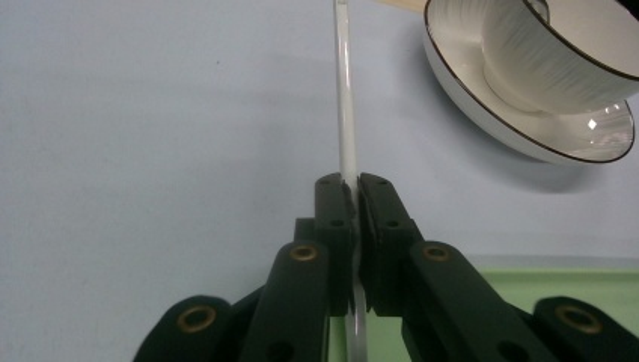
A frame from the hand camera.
Tell me the distance from the viewpoint to pixel (133, 217).
Answer: 5.4 inches.
At what distance from the camera does pixel (130, 181) appear?
Answer: 5.7 inches.
Which object has the greater depth, pixel (305, 103) or pixel (48, 213)?
Answer: Pixel (305, 103).
distance from camera to pixel (125, 77)?
Answer: 6.7 inches.
